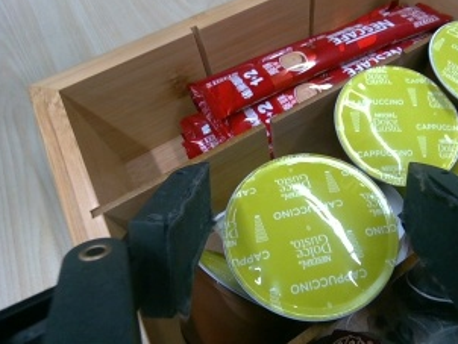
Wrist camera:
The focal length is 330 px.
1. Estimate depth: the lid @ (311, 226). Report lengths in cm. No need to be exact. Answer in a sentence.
Its depth is about 10 cm.
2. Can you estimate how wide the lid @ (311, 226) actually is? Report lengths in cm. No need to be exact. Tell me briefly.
Probably around 4 cm.
